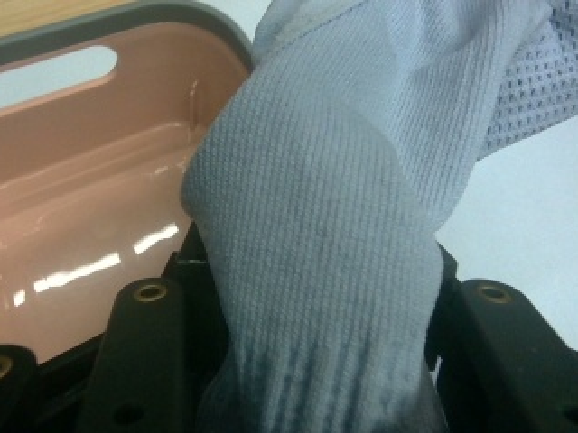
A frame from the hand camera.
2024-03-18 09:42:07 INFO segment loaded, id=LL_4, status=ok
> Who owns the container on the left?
The photo doesn't show who owns it, so I can't tell.
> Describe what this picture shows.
A black gripper holds a light grey-blue piece of knit fabric over a white surface, next to a pinkish tray with a grey rim and a handle slot.
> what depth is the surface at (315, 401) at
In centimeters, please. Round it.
about 7 cm
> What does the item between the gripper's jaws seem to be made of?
It seems to be made of a soft, ribbed knit fabric.
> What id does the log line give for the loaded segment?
LL_4
